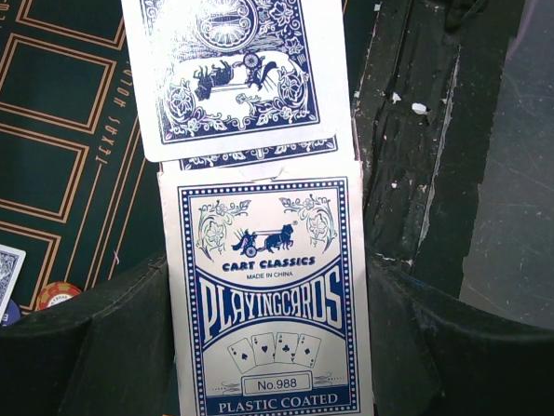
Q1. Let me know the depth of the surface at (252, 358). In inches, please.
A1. 4.5 in.

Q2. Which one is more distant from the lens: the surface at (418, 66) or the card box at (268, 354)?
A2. The more distant is the surface at (418, 66).

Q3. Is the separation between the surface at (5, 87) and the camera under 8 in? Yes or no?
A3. No.

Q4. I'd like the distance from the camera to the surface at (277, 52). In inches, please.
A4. Around 4.7 in.

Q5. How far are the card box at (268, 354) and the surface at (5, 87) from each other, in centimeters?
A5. approx 39.6 cm

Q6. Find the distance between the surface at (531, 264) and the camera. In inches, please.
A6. 15.5 in from the camera.

